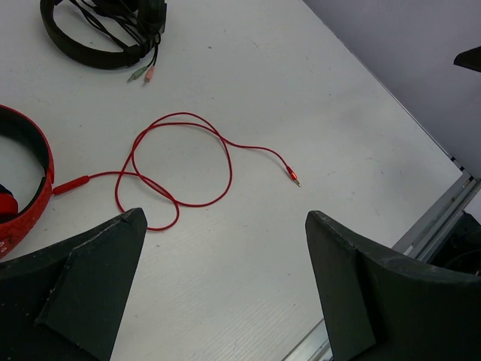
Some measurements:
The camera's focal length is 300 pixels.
Which side would I find the headphones at (17, 127) on relative to my fingers, left or right?
That's left.
How far away along the pointing direction is the headphones at (17, 127) from the gripper fingertips?
Looks like 18.2 centimetres.
